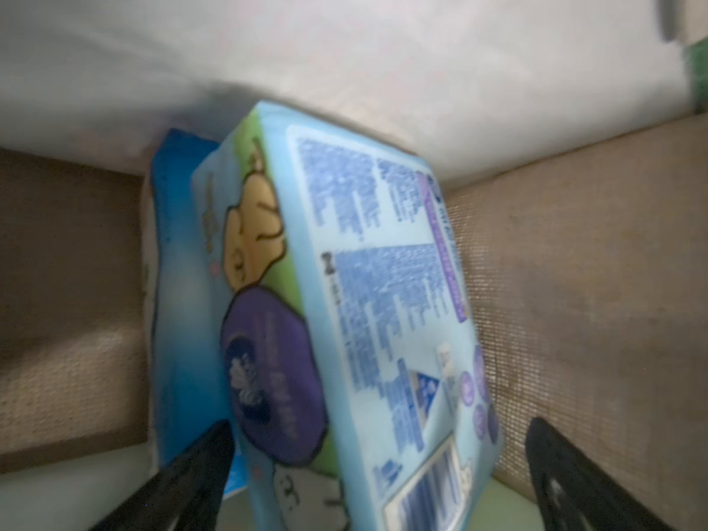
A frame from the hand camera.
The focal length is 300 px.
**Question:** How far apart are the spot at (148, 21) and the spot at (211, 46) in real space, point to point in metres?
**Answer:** around 0.012 meters

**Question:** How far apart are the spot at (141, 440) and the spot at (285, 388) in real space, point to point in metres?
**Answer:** around 0.118 meters

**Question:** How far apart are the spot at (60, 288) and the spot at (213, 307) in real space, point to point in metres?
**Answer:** around 0.093 meters

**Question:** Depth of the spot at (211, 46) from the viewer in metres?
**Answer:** around 0.076 meters

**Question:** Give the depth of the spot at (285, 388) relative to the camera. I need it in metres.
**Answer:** around 0.082 meters

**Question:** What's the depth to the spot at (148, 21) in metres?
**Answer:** around 0.069 meters

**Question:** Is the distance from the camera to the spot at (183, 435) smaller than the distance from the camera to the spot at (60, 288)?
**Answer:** yes

